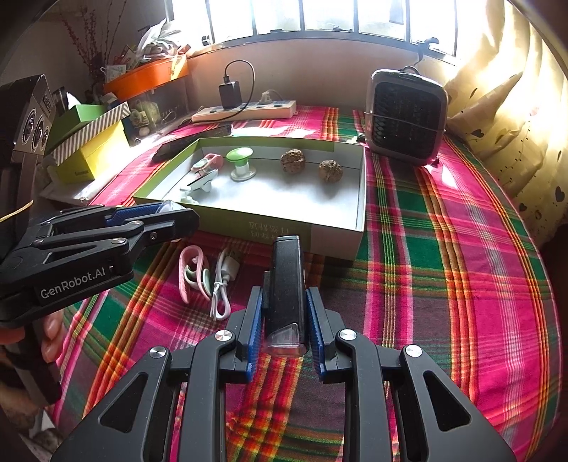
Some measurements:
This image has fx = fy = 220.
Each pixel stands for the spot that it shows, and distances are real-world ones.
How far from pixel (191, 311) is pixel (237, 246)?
Roughly 7.0 centimetres.
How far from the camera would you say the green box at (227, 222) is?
It's roughly 18.2 centimetres from the lens.
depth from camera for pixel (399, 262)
It's about 16.7 centimetres away.
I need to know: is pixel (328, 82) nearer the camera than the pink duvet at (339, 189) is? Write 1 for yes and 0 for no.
I don't see the pink duvet anywhere in the frame.
